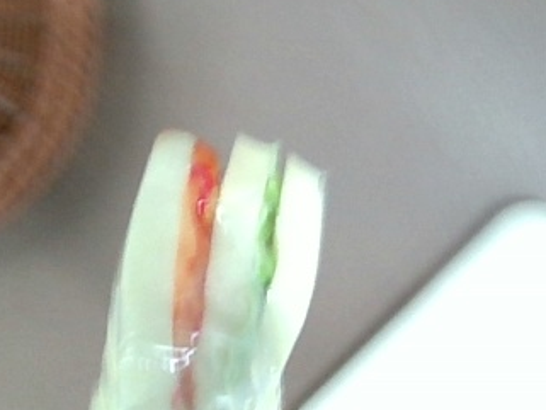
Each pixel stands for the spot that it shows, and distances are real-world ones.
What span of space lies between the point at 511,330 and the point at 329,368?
136 mm

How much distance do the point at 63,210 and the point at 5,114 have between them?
0.076 metres

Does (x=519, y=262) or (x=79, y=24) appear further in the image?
(x=519, y=262)

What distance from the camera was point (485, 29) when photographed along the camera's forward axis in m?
0.427

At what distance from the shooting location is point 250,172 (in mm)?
141

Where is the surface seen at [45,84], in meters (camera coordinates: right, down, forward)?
(-0.138, -0.074, 0.402)

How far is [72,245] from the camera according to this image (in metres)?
0.470

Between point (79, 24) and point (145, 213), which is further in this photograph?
point (79, 24)

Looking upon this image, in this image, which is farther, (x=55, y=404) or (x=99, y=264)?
(x=55, y=404)

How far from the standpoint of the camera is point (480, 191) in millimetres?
455

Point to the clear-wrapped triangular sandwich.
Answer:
(218, 283)

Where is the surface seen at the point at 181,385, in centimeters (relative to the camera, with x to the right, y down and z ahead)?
(-1.7, 3.3, 12.2)

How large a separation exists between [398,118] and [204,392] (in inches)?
13.70

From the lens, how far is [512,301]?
473 millimetres

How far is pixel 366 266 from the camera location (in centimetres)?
47.1

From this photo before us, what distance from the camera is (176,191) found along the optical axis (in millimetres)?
139

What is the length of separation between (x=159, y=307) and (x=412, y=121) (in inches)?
13.64

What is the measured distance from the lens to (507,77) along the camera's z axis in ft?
1.426
